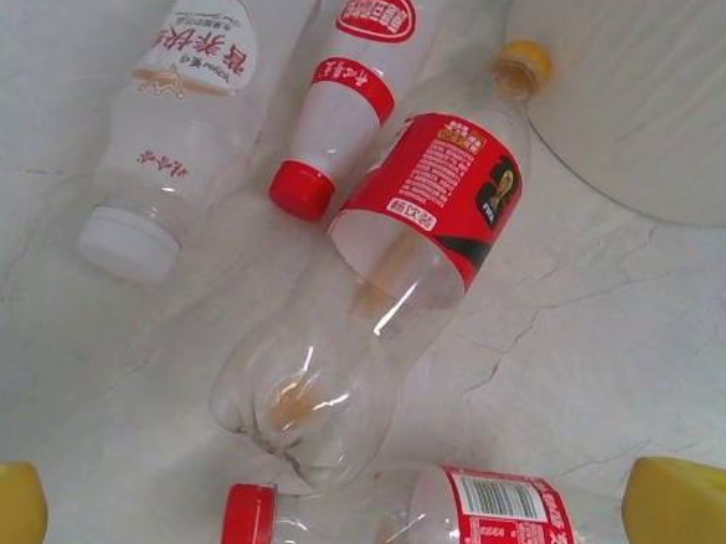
**Sweeping sideways from the photo's centre, which direction gets you to the white-labelled bottle at (187, 116) before you hit the edge, right or left?**
Left

**After the wrist spins the camera 360 degrees about its viewing axis, where does the white-labelled bottle at (187, 116) appear, right or left?**
Left

